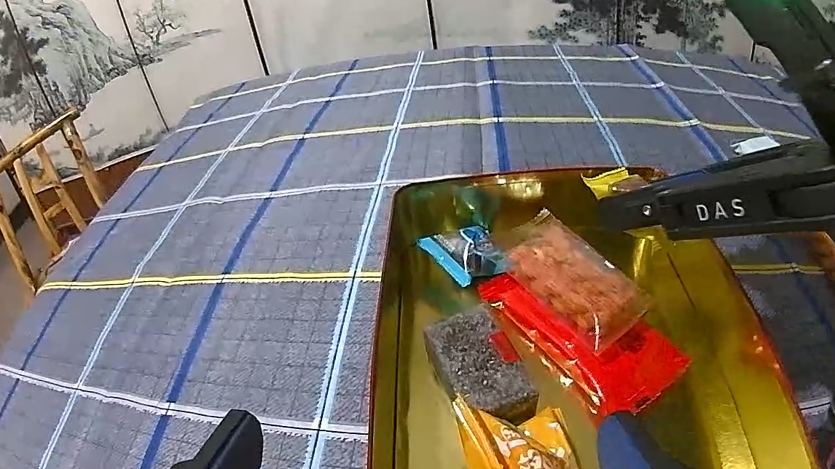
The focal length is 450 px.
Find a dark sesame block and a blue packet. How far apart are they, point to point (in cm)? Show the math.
Dark sesame block: at (482, 363), depth ≈ 20.2 cm
Blue packet: at (455, 250), depth ≈ 26.2 cm
Offset in the image plane ≈ 5.7 cm
Depth offset = 26.2 − 20.2 = 6.0 cm
Straight-line distance = √(offset in the image plane² + depth offset²) = √(5.7² + 6.0²) = 8.3 cm
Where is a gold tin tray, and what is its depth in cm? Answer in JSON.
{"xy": [747, 393], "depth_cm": 17.8}
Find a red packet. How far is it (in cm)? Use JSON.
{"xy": [586, 357], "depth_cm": 20.9}
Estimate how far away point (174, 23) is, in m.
1.036
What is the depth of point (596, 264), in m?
0.227
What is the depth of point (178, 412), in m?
0.233
